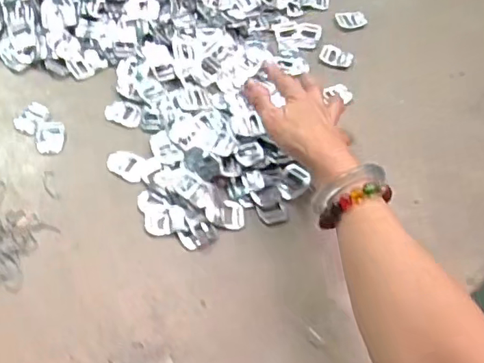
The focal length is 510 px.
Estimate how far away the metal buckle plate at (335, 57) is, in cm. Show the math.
Edges: (319, 50), (352, 65)
Actual span: about 4.4 cm
Span in pixels = sqrt((352 - 319)^2 + (65 - 50)^2) = 36 px
Distance = focal length * actual span / span in pixels = 510 * 4.4 / 36 = 62.3 cm
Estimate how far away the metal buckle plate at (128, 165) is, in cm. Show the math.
Edges: (106, 160), (145, 159)
Actual span: about 4.1 cm
Span in pixels = sqrt((145 - 106)^2 + (160 - 159)^2) = 39 px
Distance = focal length * actual span / span in pixels = 510 * 4.1 / 39 = 53.6 cm
